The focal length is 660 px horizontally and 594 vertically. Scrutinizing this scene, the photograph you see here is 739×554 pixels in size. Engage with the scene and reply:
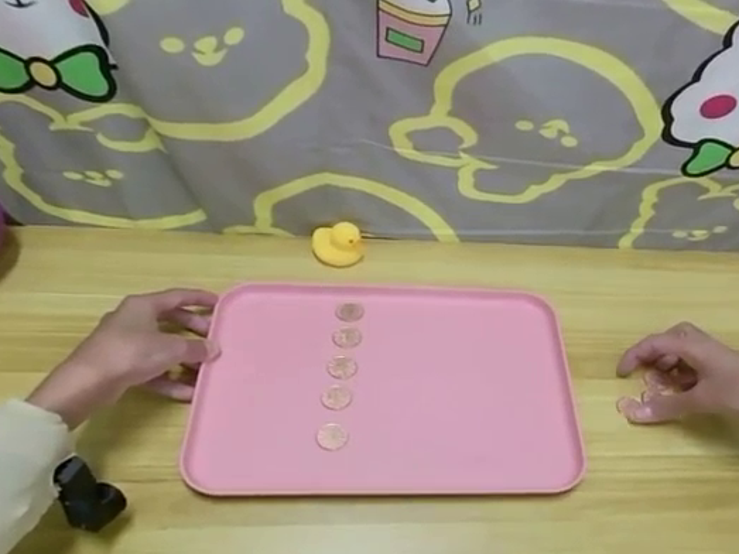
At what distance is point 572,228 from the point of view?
0.658 meters

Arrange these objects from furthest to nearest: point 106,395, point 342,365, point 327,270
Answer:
point 327,270
point 342,365
point 106,395

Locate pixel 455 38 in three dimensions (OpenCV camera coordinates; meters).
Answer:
(0.066, -0.197, 0.507)

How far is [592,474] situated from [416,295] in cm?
23.9

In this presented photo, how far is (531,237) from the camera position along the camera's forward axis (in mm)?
674

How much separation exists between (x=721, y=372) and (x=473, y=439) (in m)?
0.203

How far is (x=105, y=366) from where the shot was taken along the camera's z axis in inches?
17.43

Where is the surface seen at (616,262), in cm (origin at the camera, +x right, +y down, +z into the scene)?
(25.9, -1.8, 66.8)

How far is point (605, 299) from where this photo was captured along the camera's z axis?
617 mm

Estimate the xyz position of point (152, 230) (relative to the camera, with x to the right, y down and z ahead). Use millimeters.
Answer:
(-208, -48, 679)

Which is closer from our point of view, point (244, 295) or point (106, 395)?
point (106, 395)

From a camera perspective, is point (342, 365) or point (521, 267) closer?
point (342, 365)

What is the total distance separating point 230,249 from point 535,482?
376 millimetres

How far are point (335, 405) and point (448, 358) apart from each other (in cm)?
10.7

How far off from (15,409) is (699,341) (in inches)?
19.28

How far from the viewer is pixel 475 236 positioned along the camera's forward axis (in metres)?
0.673

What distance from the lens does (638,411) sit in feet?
1.719

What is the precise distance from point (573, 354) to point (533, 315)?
0.181ft

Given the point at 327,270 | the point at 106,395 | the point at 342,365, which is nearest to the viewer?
the point at 106,395

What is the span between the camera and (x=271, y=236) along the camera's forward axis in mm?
677

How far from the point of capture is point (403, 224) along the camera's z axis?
2.173 feet

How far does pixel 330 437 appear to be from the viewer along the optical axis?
0.508m
